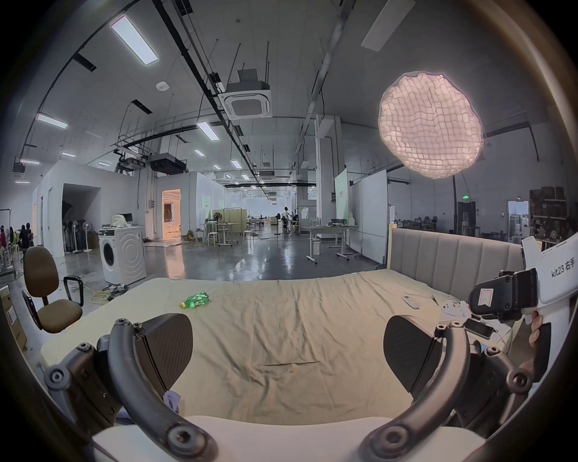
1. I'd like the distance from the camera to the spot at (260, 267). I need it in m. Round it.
3.25 meters.
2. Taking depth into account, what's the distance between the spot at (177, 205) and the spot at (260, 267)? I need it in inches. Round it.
227 inches.
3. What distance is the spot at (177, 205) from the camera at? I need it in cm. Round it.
649 centimeters.
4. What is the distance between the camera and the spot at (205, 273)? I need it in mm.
2812 millimeters.
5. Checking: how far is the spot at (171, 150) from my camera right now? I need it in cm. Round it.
573 centimeters.
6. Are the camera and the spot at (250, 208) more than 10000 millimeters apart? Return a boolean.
False
